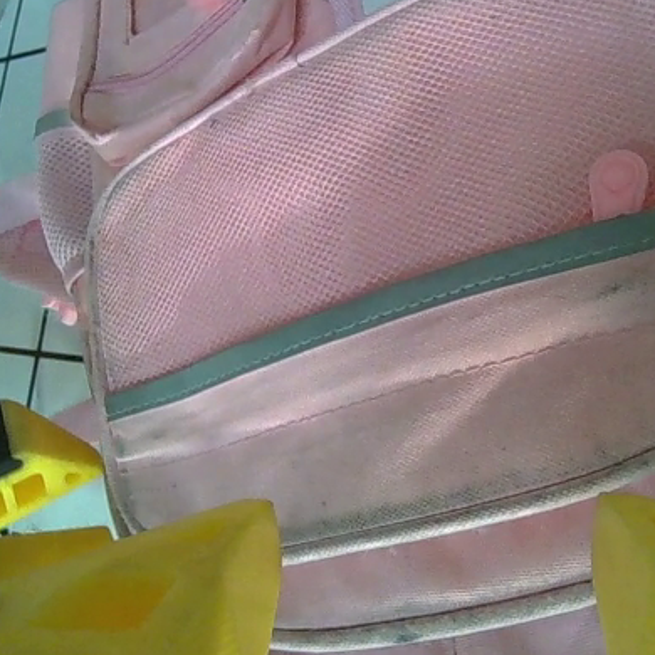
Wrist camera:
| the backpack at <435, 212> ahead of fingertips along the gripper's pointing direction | 104 mm. |
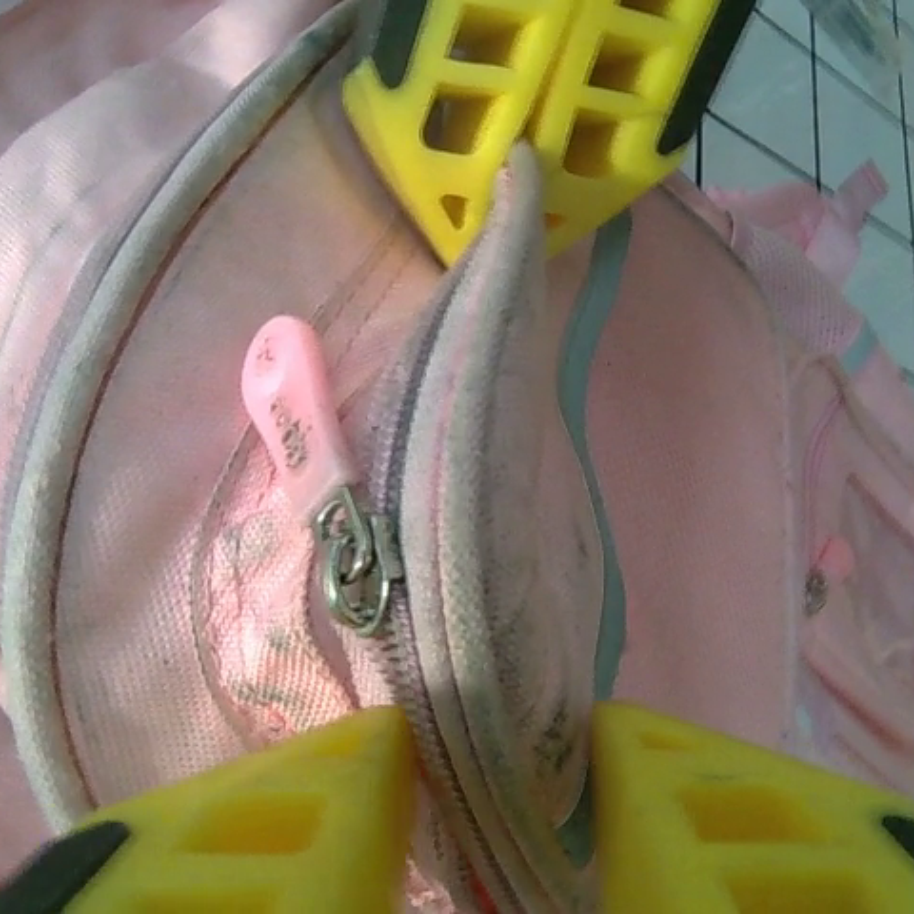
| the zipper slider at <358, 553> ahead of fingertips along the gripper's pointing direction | 7 mm. |
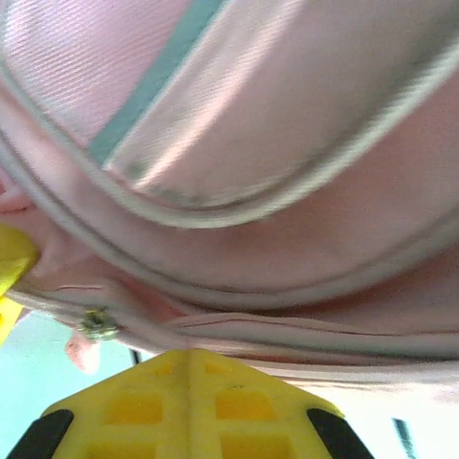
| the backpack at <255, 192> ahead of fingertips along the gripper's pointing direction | 30 mm. |
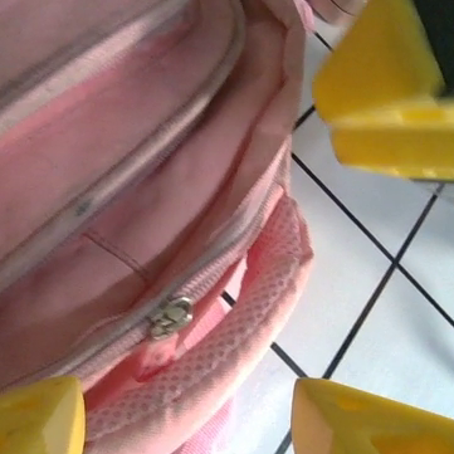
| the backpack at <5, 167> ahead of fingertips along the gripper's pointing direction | 77 mm. |
